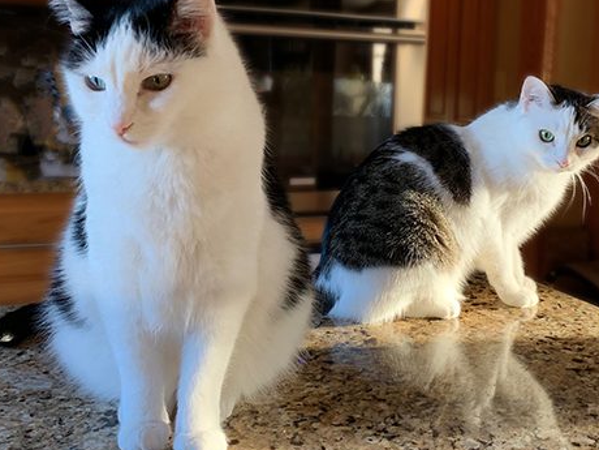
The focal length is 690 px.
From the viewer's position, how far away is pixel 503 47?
10.0ft

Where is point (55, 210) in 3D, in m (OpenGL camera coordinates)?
(-0.73, 0.04, -2.04)

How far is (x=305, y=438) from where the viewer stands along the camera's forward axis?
2.32 feet

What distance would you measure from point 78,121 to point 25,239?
135 cm

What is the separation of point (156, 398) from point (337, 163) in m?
1.72

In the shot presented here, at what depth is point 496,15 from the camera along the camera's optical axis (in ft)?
10.1

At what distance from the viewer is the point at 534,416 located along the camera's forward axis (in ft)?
2.51

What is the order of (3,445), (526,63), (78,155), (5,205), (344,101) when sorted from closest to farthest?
(3,445), (78,155), (5,205), (344,101), (526,63)

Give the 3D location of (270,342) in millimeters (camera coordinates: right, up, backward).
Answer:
(-37, -148, -873)

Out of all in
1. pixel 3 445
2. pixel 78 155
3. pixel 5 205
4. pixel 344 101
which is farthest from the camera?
pixel 344 101

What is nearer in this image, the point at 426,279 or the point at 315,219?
the point at 426,279

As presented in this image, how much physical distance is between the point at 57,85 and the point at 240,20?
0.71 metres

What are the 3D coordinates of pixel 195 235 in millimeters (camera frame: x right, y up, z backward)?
(-105, -11, -699)

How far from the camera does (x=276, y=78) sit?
2.26 m

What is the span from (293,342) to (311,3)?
5.17ft

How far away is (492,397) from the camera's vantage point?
814mm

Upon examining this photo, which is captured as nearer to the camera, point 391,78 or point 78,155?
point 78,155

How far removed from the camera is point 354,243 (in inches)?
48.5

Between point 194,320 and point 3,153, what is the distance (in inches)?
78.3

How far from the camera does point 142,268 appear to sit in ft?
2.31

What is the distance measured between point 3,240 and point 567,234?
2.24m

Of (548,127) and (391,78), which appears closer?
(548,127)

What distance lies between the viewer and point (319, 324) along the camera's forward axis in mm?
1095
